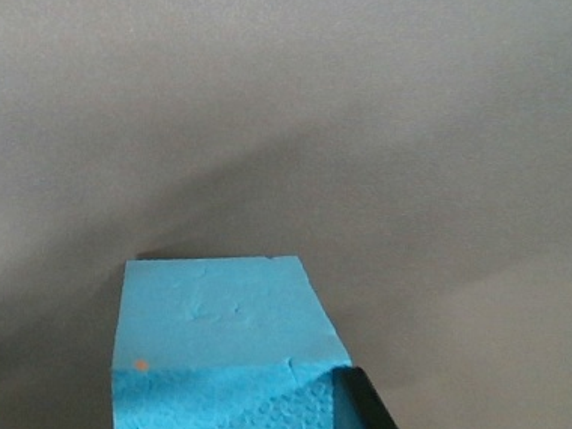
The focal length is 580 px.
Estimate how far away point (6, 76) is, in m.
0.183
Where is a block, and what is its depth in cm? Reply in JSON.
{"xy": [229, 348], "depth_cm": 14.6}
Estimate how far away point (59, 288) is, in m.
0.203
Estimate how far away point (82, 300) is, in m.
0.204
